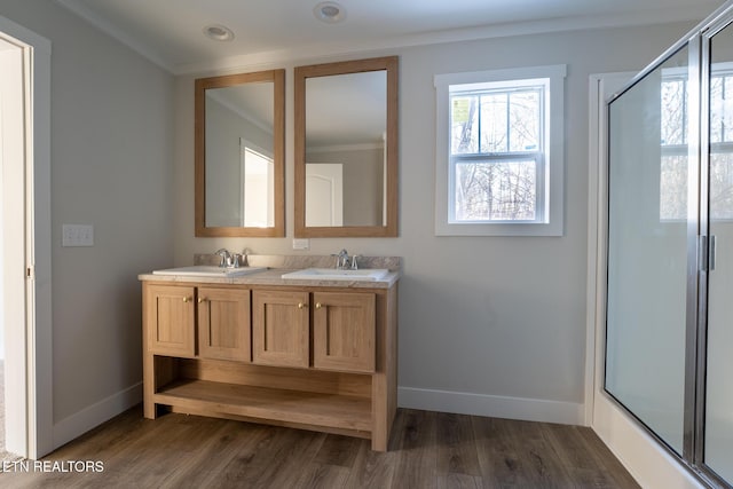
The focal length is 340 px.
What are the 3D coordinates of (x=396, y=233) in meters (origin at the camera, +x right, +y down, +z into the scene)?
(0.20, -0.07, 2.19)

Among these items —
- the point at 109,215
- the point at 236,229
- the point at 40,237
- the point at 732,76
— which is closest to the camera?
the point at 732,76

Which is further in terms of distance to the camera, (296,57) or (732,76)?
(296,57)

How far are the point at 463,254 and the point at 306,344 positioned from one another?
1.08m

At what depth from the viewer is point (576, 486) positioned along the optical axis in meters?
1.51

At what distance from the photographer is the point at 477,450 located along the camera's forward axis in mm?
1757

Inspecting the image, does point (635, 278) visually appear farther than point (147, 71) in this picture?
No

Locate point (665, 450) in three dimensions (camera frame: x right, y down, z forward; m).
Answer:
(1.25, 0.86, 1.42)

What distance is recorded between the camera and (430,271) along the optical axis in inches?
85.0

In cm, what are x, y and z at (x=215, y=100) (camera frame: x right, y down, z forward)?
(-110, -106, 248)

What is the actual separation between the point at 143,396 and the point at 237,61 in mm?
2357

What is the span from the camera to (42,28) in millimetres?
1695

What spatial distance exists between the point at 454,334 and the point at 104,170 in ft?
7.73

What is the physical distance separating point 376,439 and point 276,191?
1.64 meters

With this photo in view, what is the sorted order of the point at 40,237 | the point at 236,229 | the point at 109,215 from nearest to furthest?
the point at 40,237
the point at 109,215
the point at 236,229

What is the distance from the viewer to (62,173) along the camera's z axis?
1.79 m

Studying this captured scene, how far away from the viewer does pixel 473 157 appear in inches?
85.3

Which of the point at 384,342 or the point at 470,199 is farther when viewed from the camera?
the point at 470,199

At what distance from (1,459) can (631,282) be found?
3.31m

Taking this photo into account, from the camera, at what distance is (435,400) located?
7.09 ft

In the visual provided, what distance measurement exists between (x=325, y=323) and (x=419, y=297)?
69 centimetres

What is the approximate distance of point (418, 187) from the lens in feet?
7.13

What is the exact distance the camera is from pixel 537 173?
6.85 feet
